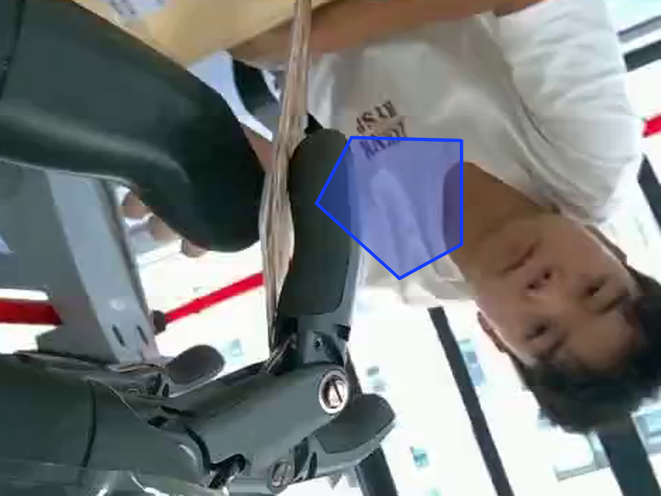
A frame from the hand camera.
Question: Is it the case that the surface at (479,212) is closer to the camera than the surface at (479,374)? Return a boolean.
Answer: True

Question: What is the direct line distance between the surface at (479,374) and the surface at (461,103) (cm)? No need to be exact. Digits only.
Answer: 258

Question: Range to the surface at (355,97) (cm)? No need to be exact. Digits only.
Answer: 86

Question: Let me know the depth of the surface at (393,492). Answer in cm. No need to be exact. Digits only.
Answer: 320

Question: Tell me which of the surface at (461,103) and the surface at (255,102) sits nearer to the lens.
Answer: surface at (461,103)

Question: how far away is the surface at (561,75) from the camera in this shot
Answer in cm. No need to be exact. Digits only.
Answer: 68

